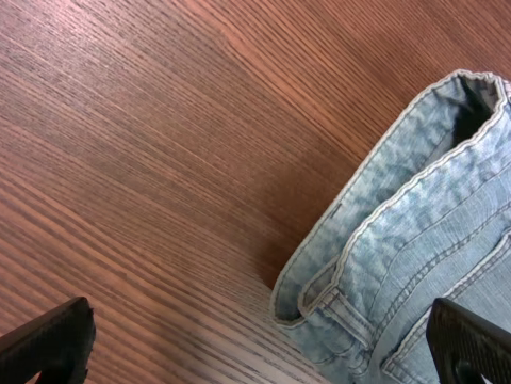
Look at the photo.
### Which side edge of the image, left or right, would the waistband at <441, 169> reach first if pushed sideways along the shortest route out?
Right.

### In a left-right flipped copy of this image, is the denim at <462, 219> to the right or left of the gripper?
Left.

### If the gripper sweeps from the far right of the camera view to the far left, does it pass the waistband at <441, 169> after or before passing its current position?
Before.

